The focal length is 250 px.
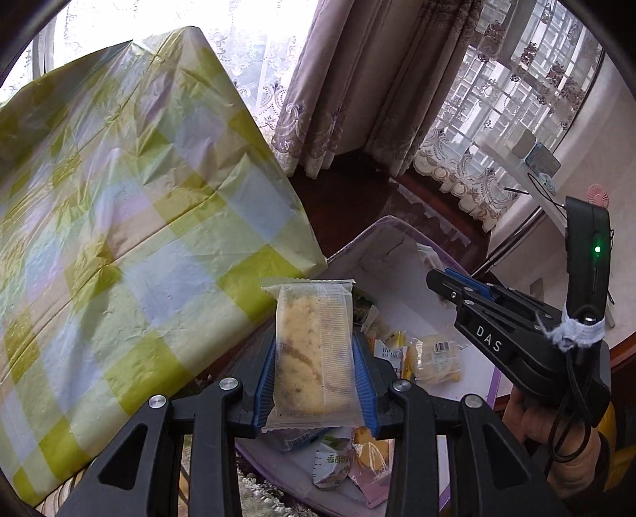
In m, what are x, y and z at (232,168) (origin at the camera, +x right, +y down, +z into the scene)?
(-0.075, -0.099, 0.203)

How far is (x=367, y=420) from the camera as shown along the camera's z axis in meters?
0.073

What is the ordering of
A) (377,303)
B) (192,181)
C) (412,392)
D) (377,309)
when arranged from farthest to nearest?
(377,303), (377,309), (192,181), (412,392)

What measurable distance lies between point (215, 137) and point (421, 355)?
1.178ft

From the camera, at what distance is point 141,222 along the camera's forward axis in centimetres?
17.9

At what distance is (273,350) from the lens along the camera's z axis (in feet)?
0.331

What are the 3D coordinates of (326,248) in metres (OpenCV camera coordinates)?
(0.061, -0.119, 1.119)

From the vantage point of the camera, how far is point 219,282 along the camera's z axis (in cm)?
17.3

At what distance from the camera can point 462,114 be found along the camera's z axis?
1044 mm

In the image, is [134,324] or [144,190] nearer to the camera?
[134,324]

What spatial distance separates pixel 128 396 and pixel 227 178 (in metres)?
0.198

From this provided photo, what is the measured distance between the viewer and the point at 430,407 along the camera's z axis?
0.207ft

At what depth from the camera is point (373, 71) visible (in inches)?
34.15

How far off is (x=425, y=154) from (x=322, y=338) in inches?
63.67

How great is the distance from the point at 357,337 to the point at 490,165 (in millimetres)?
1556

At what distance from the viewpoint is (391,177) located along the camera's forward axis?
1630 millimetres

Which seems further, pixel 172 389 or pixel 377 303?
pixel 377 303

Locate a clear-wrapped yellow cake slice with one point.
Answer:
[312, 350]

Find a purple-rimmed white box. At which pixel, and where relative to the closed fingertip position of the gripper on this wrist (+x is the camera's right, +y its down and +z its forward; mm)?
(382,231), offset (94, -94, 192)
